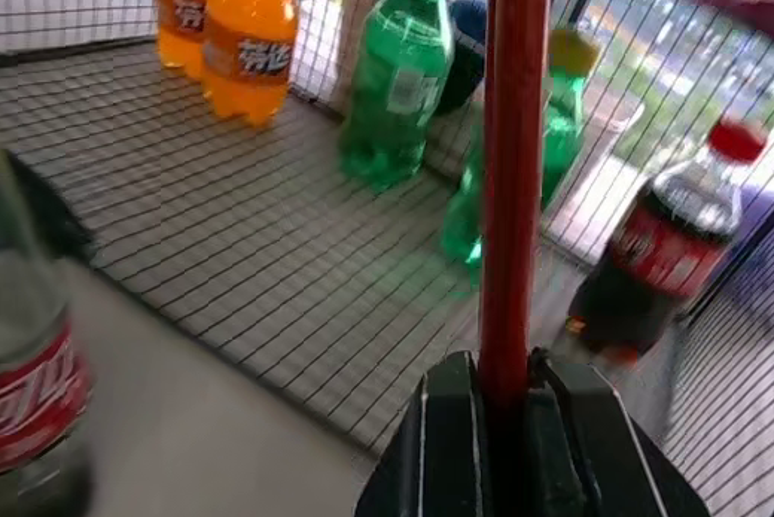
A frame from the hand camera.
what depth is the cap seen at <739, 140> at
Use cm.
Close to 29.4 cm.

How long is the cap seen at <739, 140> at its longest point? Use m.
It's 0.026 m long.

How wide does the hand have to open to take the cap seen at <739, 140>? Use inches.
The cap seen at <739, 140>: about 0.7 in.

